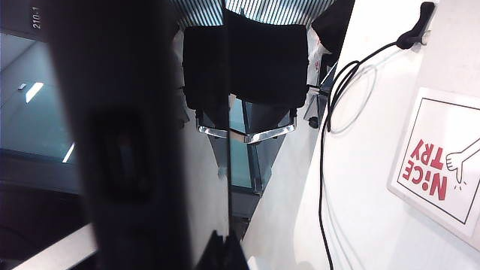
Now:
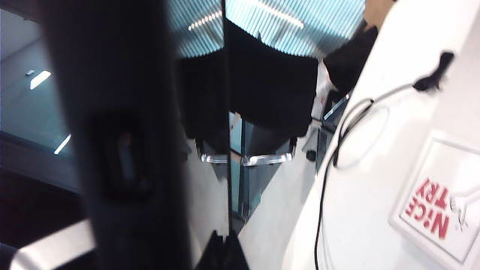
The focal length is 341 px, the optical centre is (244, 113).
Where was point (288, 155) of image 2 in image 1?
[290, 126]
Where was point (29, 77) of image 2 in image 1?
[23, 91]
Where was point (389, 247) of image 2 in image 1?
[392, 212]
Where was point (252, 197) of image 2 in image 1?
[263, 171]
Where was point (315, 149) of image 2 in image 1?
[316, 115]
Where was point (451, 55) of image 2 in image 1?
[432, 6]
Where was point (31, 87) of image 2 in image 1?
[27, 101]
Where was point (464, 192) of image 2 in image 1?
[459, 149]
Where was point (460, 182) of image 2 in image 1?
[454, 138]
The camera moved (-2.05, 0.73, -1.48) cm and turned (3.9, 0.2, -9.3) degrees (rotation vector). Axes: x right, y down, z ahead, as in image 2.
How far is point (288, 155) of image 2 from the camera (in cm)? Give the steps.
Match in image 1: (290, 126)
Lens distortion: small
With the camera's turn undone = (290, 126) rotated by (-3.9, -0.2, 9.3) degrees = (284, 156)
Parallax in x = 284 − 288 = -4 px, too small to triangulate
Estimated depth ≈ 159.7 cm
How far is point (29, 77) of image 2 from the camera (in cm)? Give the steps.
Match in image 1: (23, 91)
Lens distortion: small
With the camera's turn undone = (23, 91) rotated by (-3.9, -0.2, 9.3) degrees = (27, 79)
Parallax in x = 27 − 29 = -2 px, too small to triangulate
Estimated depth ≈ 311.9 cm
